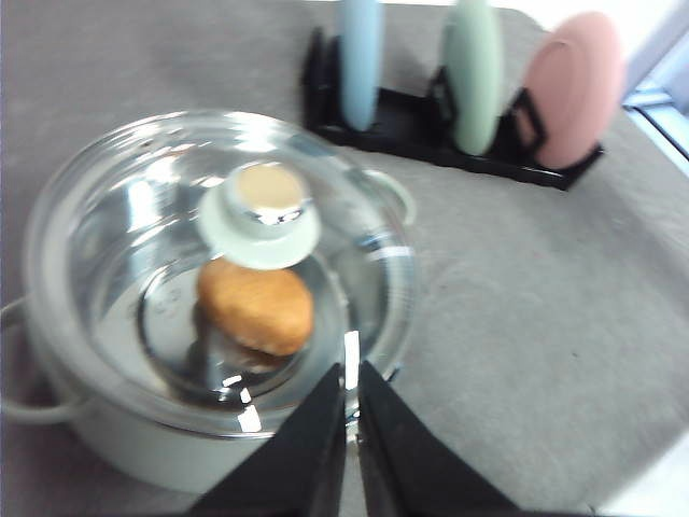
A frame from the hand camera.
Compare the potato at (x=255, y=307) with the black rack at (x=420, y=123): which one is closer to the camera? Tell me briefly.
The potato, it seems.
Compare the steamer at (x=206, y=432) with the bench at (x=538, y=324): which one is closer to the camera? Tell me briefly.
The steamer, it seems.
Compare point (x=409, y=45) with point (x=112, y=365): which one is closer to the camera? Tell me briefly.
Point (x=112, y=365), it seems.
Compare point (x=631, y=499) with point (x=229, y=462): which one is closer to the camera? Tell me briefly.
Point (x=229, y=462), it seems.
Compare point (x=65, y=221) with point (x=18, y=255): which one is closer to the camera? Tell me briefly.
Point (x=65, y=221), it seems.
